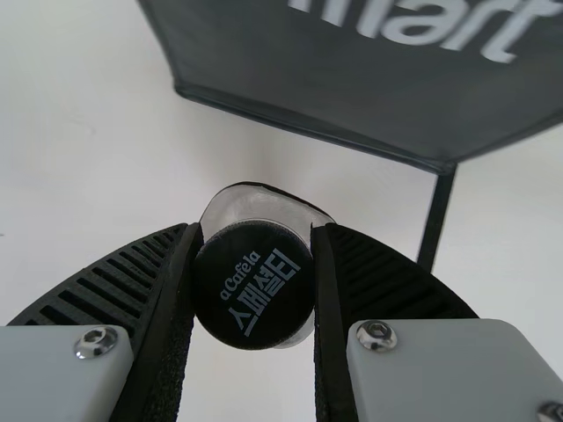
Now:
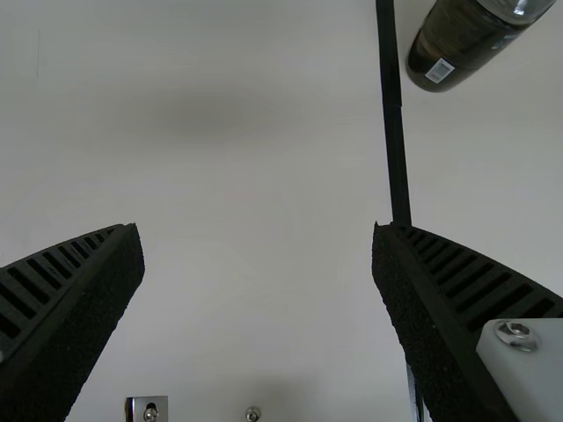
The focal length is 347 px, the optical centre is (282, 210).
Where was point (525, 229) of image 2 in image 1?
out of view
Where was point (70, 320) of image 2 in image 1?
on the gripper
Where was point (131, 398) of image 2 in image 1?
out of view
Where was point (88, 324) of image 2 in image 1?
on the gripper
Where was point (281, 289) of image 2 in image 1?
out of view
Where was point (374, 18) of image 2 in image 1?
[420, 231]
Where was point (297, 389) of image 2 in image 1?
out of view
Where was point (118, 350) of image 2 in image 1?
out of view
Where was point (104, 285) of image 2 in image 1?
on the gripper
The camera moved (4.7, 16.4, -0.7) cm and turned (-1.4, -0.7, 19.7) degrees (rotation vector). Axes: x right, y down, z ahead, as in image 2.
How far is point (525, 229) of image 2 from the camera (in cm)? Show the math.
Match in image 1: out of view, so can't triangulate
Estimated depth ≈ 33.5 cm
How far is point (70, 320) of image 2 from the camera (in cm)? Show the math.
Match in image 1: it moves with the camera, so can't triangulate
Estimated depth ≈ 7.4 cm
